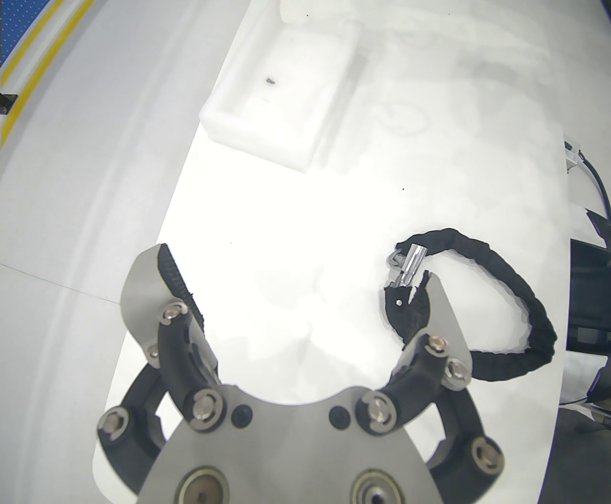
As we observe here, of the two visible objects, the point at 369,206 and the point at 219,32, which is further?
the point at 219,32

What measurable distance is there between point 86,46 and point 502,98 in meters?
2.073

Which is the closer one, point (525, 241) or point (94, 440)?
point (525, 241)

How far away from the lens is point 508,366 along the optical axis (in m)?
0.261

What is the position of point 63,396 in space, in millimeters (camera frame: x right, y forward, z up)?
(-897, 810, -549)

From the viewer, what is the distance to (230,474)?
5.0 centimetres

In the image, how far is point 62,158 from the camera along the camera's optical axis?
1.047m

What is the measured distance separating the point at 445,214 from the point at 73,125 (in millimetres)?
1667

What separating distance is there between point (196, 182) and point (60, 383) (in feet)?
3.613

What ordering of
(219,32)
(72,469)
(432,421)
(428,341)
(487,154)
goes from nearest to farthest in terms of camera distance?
(428,341)
(432,421)
(487,154)
(72,469)
(219,32)

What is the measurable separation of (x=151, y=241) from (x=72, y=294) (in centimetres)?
39.3

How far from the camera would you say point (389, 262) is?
0.303m

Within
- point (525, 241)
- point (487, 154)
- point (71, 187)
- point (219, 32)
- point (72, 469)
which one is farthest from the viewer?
point (219, 32)

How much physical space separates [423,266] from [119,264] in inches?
42.85

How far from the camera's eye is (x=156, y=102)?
1.095 meters

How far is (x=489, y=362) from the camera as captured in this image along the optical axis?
26.7 cm

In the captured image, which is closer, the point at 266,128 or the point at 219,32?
the point at 266,128

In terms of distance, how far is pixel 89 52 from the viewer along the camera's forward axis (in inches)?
47.19

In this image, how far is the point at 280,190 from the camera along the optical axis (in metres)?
0.331

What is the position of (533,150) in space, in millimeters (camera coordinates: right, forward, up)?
(389, 336, 171)

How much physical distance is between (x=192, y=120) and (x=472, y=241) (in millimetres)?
1226

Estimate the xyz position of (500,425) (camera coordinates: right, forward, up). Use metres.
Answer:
(0.268, 0.265, -0.218)

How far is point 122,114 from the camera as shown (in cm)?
108.8
